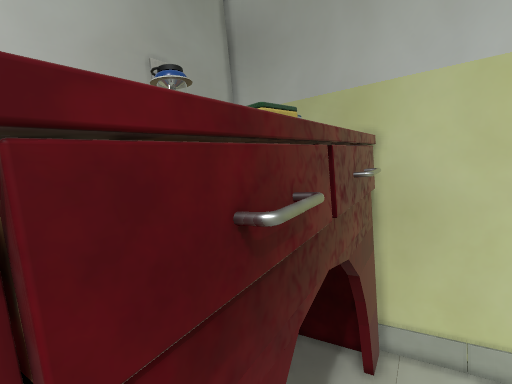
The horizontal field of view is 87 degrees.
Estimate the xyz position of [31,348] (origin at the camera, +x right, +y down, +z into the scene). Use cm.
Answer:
(-10.0, 7.0, 12.1)

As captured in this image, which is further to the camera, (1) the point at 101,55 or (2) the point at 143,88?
(1) the point at 101,55

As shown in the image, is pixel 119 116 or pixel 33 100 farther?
pixel 119 116

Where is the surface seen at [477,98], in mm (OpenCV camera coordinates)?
(590, -249, 720)

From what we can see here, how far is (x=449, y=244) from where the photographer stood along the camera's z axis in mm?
799

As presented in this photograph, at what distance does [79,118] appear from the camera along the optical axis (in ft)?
0.422

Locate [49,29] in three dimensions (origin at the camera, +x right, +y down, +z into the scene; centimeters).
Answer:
(-44.7, -35.2, 58.6)

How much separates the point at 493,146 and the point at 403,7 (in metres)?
0.463

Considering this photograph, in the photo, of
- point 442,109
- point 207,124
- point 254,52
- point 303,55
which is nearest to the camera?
point 207,124

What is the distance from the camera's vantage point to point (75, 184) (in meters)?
0.128

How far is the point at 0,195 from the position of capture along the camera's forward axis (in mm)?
114

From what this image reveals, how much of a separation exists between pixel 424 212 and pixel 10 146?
94.2 cm

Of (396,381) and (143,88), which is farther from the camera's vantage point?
(396,381)

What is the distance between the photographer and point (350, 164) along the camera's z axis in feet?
1.897

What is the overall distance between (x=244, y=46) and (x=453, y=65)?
711mm

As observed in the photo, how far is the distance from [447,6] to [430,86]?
8.00 inches

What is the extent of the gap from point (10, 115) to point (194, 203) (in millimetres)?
108

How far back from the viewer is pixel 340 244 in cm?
56.3

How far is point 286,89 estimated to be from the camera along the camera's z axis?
1002 millimetres

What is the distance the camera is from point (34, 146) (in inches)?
4.54

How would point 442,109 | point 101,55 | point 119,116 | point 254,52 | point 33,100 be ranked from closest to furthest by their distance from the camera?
point 33,100 < point 119,116 < point 101,55 < point 442,109 < point 254,52

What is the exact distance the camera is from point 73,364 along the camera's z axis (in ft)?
0.413

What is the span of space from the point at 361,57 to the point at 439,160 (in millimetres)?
394
